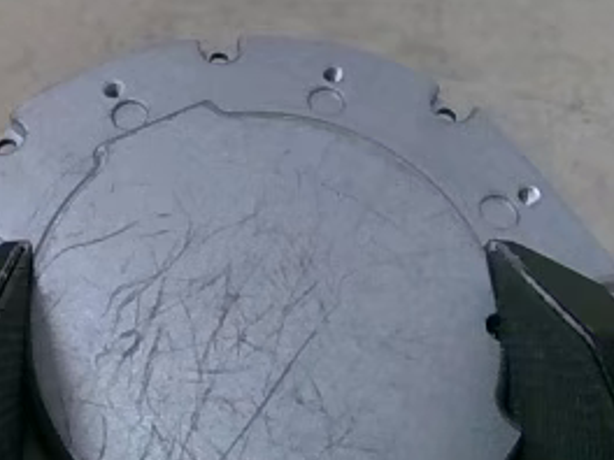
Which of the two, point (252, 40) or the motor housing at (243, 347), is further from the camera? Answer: point (252, 40)
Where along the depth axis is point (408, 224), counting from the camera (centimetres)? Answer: 11.4
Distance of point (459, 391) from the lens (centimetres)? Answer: 10.3
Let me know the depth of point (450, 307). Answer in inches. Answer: 4.3
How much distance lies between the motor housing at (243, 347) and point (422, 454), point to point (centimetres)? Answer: 2.1
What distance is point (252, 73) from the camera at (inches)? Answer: 4.9
